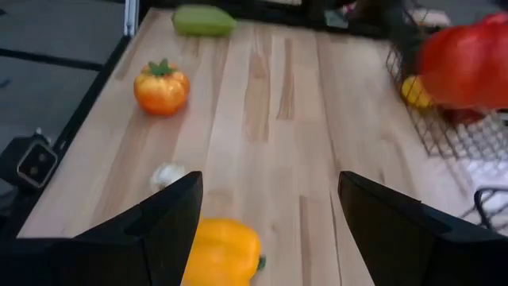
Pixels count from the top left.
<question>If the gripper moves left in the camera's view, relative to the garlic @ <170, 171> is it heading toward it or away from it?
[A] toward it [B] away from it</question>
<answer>[A]</answer>
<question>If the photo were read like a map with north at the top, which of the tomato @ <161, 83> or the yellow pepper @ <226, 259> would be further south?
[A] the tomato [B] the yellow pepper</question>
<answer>[B]</answer>
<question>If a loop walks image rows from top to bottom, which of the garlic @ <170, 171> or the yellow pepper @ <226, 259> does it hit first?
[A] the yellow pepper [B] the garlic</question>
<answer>[B]</answer>
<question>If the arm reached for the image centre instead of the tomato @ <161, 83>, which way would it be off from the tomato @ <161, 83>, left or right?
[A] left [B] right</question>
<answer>[B]</answer>
